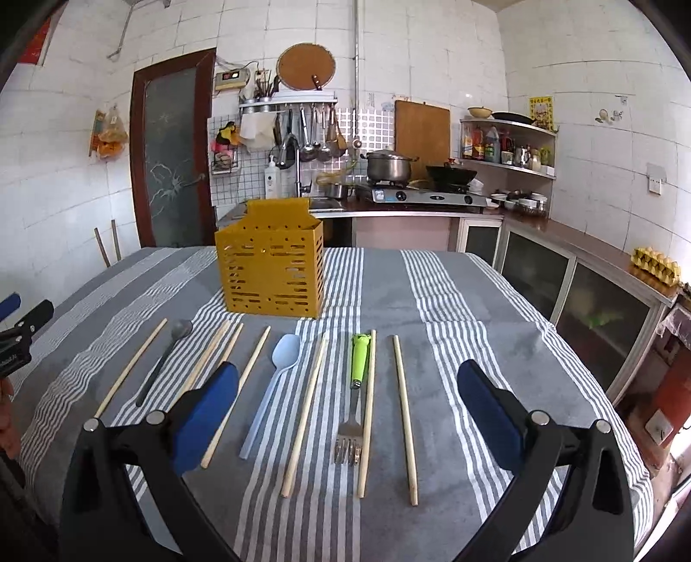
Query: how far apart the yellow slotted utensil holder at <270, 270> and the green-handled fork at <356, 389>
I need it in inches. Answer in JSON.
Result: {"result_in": 7.9}
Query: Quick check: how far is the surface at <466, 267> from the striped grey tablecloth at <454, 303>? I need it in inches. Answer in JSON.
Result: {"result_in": 7.2}
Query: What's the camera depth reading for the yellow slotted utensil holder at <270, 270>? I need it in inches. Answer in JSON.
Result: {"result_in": 14.3}
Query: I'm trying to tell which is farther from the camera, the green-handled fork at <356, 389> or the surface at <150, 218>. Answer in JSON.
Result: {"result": "surface at <150, 218>"}
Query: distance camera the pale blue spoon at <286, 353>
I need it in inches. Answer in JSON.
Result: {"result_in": 12.0}
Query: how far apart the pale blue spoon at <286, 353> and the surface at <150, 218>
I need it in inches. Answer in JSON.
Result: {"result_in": 71.8}
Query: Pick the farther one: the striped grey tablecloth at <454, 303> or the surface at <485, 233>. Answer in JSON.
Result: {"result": "surface at <485, 233>"}
